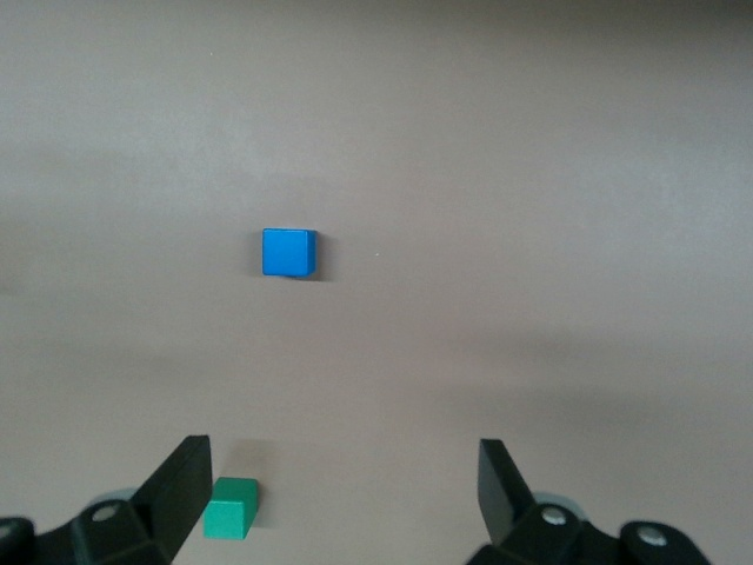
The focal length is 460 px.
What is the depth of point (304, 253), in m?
0.49
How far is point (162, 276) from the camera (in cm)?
54.1
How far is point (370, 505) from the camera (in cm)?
57.1
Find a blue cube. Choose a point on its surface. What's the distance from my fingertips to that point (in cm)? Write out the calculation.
Where the fingertips would meet: at (349, 450), depth ≈ 16.4 cm
Blue cube: at (288, 250), depth ≈ 48.7 cm
Forward = object depth − fingertip depth = 48.7 − 16.4 = 32.3 cm
Right of the fingertips ≈ -8.6 cm
Down from the fingertips ≈ -9.6 cm
Straight-line distance = √(forward² + right² + down²) = √(32.3² + (-8.6)² + (-9.6)²) = 34.8 cm
